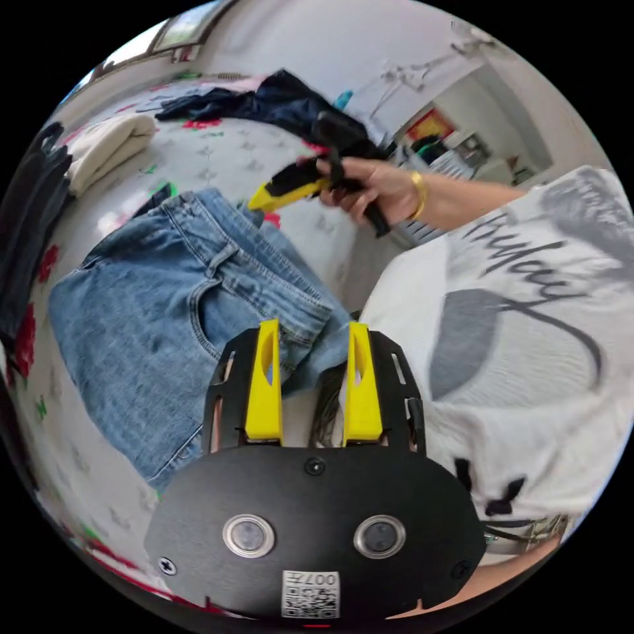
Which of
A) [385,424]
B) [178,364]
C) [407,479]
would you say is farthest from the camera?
[178,364]

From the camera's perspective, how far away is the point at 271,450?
4.9cm

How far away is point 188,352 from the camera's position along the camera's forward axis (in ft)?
0.584

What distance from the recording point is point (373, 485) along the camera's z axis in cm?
4.0

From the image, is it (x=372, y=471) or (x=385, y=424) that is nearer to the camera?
(x=372, y=471)

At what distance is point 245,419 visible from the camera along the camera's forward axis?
6.3 centimetres

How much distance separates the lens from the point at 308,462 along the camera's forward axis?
0.047 metres

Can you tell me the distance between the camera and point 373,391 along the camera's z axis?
3.04 inches

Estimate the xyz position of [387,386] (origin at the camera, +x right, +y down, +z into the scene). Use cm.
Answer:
(3.1, 2.9, 7.9)

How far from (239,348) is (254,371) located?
0.75 inches

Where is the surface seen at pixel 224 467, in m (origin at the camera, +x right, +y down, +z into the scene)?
(-0.029, 0.045, 0.042)

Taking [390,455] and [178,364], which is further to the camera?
[178,364]

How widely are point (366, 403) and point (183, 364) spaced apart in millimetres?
197

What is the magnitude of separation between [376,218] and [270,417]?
236 millimetres

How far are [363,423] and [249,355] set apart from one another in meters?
0.063

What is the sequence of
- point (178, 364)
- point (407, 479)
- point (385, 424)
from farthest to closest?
point (178, 364) > point (385, 424) > point (407, 479)

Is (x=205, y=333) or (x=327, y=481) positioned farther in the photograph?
(x=205, y=333)

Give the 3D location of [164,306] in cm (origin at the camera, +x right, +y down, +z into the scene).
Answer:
(-18.3, -1.8, 17.5)

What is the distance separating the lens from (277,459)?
0.047 meters

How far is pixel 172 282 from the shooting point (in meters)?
0.182

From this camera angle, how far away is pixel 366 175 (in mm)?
171

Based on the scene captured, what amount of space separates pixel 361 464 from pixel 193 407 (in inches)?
7.73

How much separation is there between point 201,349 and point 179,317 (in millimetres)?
47
